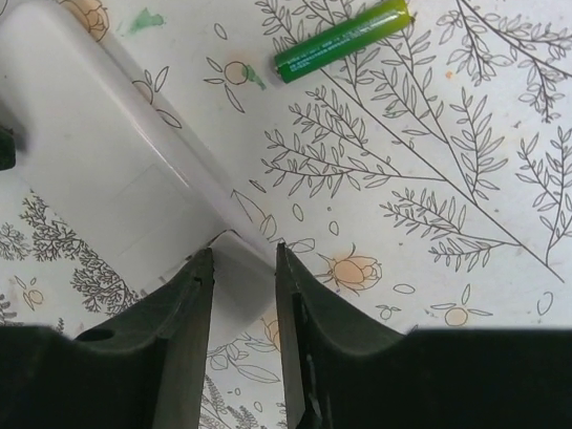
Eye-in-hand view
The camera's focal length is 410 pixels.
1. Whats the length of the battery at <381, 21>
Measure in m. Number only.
0.042
